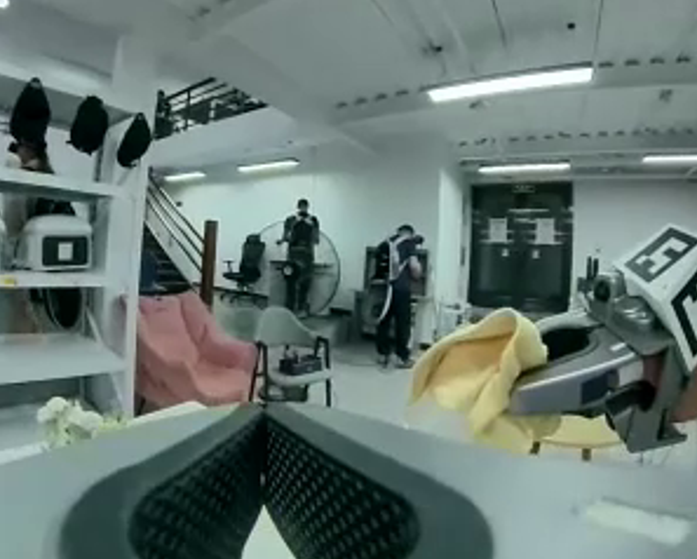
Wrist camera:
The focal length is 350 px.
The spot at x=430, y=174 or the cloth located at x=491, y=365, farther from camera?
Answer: spot at x=430, y=174
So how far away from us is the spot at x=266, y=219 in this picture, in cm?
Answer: 525.3
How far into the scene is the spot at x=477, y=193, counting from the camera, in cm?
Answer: 570.0
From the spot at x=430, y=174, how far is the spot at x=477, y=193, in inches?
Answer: 61.1
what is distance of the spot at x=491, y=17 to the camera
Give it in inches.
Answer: 83.5
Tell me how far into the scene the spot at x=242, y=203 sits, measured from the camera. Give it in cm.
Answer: 539.5
